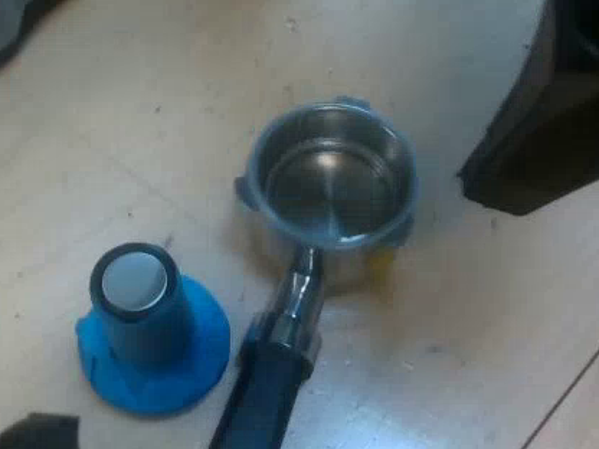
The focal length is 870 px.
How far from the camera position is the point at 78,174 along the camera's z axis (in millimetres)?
337

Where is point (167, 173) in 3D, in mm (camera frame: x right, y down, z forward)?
(-50, -19, 340)

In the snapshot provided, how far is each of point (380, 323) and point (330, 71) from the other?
0.359 ft

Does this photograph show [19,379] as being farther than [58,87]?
No

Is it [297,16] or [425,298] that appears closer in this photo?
[425,298]

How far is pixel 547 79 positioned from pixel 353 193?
144mm

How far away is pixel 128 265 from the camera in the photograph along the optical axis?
0.251 m

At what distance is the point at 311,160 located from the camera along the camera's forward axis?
0.323m

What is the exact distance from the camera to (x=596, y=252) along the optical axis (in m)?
0.338

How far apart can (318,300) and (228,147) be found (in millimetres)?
76

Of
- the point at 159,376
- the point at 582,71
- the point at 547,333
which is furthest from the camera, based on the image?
the point at 547,333

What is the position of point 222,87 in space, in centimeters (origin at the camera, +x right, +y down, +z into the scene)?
(-3.1, -5.5, 35.7)

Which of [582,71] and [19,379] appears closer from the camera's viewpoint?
[582,71]

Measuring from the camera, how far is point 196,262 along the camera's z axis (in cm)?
32.6

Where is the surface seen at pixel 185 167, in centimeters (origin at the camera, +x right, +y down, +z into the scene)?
(-4.4, -2.2, 34.2)

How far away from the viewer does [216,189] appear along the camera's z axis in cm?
33.9

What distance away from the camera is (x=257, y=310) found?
320 mm

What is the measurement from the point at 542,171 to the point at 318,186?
0.407 ft

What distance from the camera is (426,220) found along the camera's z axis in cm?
33.9

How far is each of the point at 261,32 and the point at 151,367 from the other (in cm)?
15.4

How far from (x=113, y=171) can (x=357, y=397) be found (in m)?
0.126

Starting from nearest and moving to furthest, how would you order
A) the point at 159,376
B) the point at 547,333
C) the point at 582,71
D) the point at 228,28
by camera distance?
the point at 582,71 < the point at 159,376 < the point at 547,333 < the point at 228,28

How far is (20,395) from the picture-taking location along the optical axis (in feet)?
0.995
